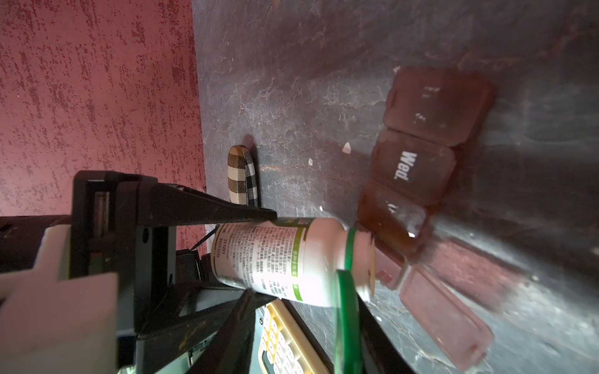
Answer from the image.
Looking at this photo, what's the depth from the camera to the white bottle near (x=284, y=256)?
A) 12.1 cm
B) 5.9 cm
A
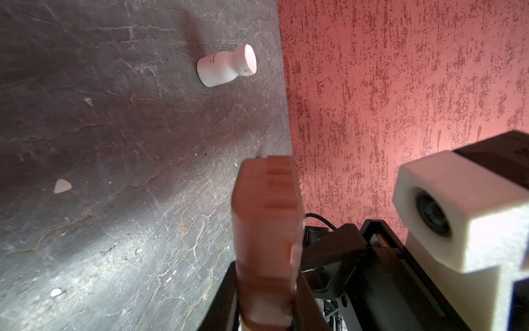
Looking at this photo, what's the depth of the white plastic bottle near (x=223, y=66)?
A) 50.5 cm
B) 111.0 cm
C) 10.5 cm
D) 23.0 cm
D
